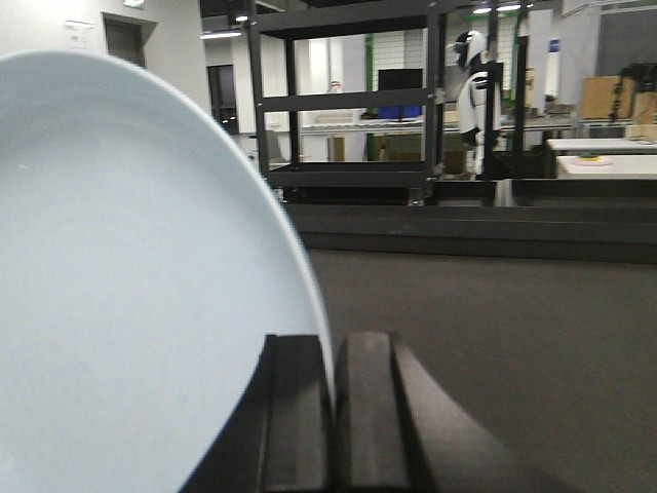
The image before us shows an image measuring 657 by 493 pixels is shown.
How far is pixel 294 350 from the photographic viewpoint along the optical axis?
0.101 m

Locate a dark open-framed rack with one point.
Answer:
[350,103]

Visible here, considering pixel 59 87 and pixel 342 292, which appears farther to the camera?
pixel 342 292

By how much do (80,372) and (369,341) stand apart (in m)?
0.110

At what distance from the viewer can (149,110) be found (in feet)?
0.487

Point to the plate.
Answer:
(124,288)

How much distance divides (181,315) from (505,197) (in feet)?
5.806

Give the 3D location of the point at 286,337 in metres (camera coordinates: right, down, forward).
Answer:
(-0.009, 0.023, 0.107)

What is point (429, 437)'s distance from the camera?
0.075 m

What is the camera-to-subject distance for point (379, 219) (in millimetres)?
1134

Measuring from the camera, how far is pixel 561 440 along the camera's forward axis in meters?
0.516

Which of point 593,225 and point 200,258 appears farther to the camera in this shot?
point 593,225

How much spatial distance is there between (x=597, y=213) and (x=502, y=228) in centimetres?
29.8

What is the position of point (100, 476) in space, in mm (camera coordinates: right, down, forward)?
(-72, 78, 161)

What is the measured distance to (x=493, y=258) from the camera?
106.1cm

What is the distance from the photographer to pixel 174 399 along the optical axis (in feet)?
0.517

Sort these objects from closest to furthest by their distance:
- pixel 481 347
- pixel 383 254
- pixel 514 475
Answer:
pixel 514 475, pixel 481 347, pixel 383 254

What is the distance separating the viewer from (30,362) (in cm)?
16.9
